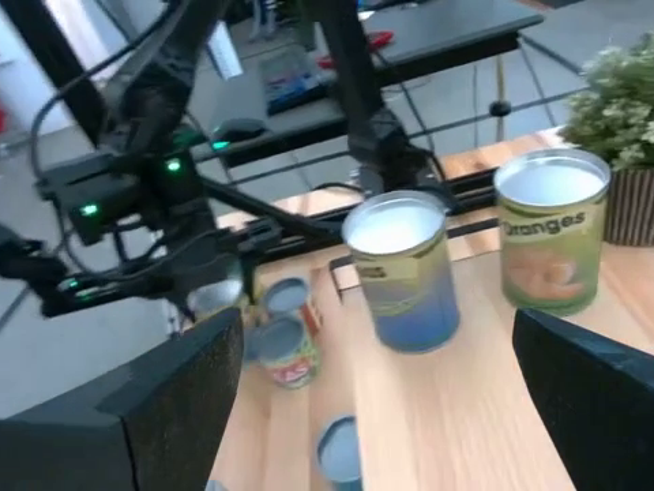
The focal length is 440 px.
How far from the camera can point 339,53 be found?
537 mm

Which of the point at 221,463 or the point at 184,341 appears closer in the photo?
the point at 184,341

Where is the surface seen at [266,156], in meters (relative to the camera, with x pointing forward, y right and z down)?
(0.989, -0.134, -0.199)

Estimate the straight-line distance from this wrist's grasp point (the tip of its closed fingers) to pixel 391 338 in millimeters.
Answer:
220

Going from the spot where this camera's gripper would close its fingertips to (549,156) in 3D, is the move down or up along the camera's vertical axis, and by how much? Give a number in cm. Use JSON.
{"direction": "up", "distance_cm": 8.1}

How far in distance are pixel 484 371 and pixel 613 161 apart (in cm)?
31.7

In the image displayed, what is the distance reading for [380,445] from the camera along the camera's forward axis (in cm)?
27.3

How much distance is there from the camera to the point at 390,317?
30.6cm

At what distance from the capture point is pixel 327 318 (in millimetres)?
580

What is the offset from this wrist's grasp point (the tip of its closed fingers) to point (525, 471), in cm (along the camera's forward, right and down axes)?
(12.9, 9.6, 10.6)

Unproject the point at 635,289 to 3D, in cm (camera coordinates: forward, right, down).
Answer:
(47.5, 34.6, 5.0)

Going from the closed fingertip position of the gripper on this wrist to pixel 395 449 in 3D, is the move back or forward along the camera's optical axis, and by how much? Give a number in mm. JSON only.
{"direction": "forward", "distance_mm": 160}

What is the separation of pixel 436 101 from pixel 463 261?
2.742 meters

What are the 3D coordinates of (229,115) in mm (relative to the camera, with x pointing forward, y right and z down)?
(1086, -237, -318)

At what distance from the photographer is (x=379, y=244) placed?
0.916 feet

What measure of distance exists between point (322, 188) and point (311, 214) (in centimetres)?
11.3

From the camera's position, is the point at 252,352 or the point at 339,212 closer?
the point at 252,352

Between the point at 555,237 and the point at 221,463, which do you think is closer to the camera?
the point at 555,237

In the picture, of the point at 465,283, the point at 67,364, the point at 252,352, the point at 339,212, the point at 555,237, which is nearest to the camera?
the point at 555,237

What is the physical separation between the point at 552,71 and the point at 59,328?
3.447m

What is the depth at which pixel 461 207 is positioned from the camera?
0.658 metres

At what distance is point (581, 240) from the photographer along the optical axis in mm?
268

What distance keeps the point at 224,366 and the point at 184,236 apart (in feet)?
1.247

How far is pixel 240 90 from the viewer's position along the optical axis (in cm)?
125.3

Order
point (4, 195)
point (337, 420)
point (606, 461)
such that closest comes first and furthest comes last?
point (606, 461) < point (337, 420) < point (4, 195)

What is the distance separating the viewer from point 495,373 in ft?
0.948

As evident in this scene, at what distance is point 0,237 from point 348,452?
0.624 metres
